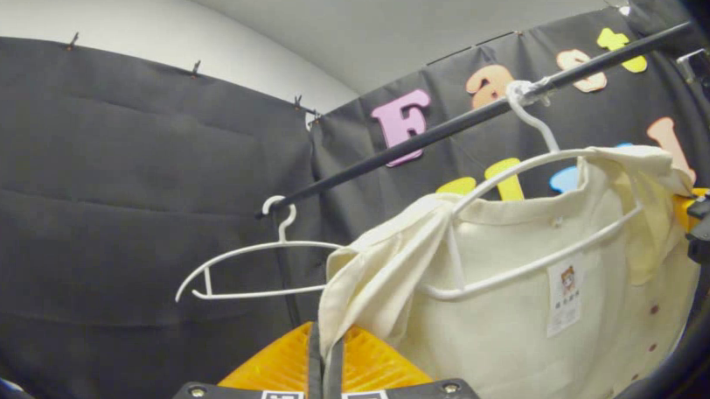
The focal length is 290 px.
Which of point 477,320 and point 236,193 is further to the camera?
point 236,193

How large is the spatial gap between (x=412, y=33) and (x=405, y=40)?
0.107 m

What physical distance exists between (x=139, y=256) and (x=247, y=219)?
0.424 m

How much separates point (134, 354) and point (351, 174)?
81.7 cm

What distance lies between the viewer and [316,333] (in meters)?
0.124

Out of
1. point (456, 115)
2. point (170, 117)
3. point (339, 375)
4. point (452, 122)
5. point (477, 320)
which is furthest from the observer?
point (456, 115)

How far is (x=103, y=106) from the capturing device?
59.2 cm

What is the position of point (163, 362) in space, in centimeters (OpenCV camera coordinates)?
(-52.8, 56.5, 53.6)

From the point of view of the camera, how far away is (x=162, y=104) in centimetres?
80.1

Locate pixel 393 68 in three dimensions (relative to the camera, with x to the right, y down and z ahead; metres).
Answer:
(0.412, -1.420, 2.417)

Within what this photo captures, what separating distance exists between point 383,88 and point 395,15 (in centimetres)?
119.3

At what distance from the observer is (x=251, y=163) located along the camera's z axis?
1.062 m

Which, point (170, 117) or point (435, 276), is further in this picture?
point (170, 117)

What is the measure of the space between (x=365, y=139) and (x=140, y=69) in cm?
104.9

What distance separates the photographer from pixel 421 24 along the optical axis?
6.154 feet

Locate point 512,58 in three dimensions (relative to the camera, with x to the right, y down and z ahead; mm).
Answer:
(706, -659, 914)

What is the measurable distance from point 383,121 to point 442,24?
5.248ft

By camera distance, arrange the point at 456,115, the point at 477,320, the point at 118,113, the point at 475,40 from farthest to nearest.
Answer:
the point at 475,40 → the point at 456,115 → the point at 118,113 → the point at 477,320

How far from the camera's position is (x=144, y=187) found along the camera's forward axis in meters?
0.675

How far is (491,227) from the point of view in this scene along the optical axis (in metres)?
0.215

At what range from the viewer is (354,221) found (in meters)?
1.130

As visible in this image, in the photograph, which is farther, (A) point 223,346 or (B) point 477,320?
(A) point 223,346

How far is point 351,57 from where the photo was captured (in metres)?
2.216
